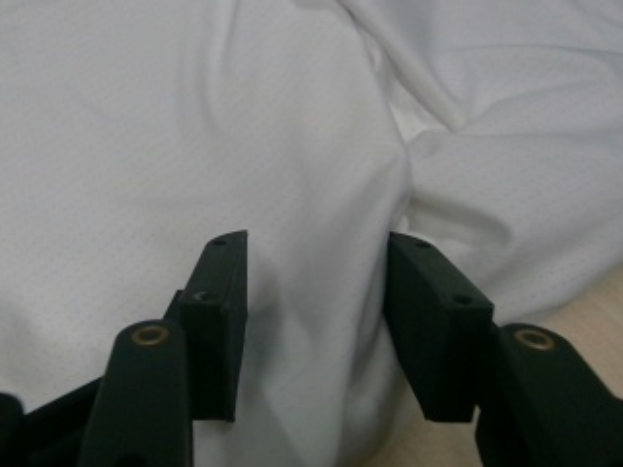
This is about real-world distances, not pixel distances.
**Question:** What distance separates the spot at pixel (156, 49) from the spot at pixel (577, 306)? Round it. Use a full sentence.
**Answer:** The real-world distance between the spot at pixel (156, 49) and the spot at pixel (577, 306) is approximately 19 cm.

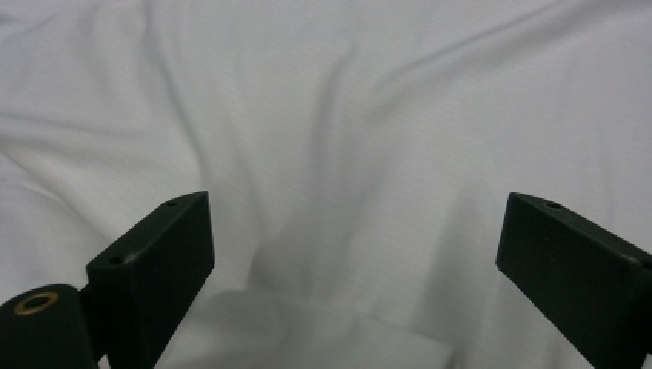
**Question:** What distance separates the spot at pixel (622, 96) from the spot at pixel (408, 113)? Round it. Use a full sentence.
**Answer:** The real-world distance between the spot at pixel (622, 96) and the spot at pixel (408, 113) is approximately 10 cm.

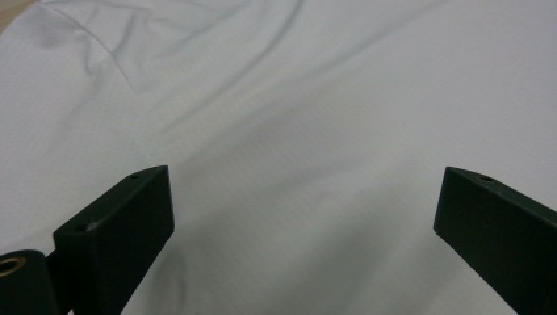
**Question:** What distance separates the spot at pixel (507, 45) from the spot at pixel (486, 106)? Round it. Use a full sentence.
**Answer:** The real-world distance between the spot at pixel (507, 45) and the spot at pixel (486, 106) is approximately 7 cm.

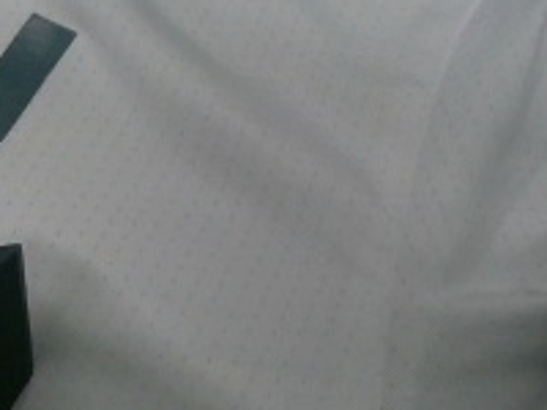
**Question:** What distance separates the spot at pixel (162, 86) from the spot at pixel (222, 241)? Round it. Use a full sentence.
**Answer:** The real-world distance between the spot at pixel (162, 86) and the spot at pixel (222, 241) is approximately 5 cm.

